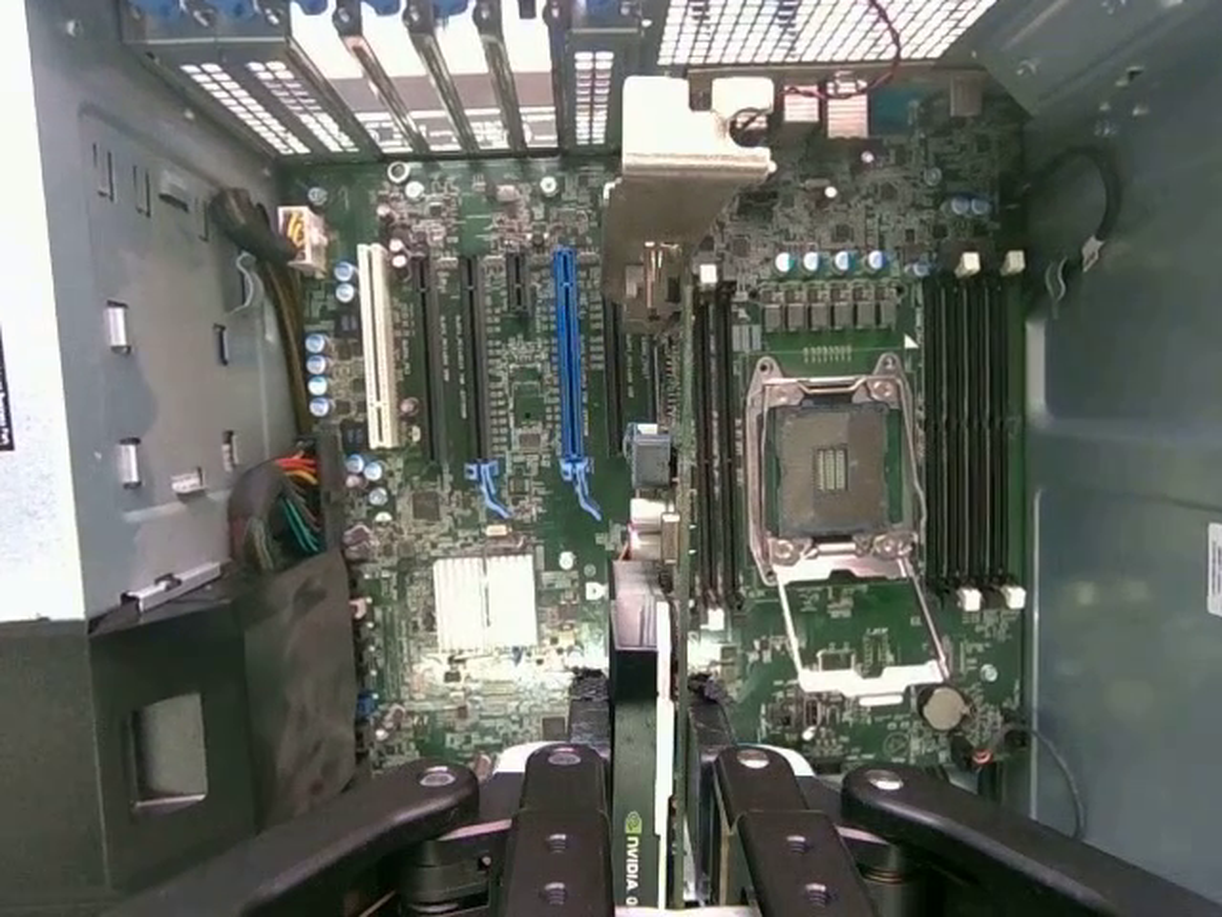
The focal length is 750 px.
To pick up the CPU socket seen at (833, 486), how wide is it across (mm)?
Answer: It measures about 77mm.
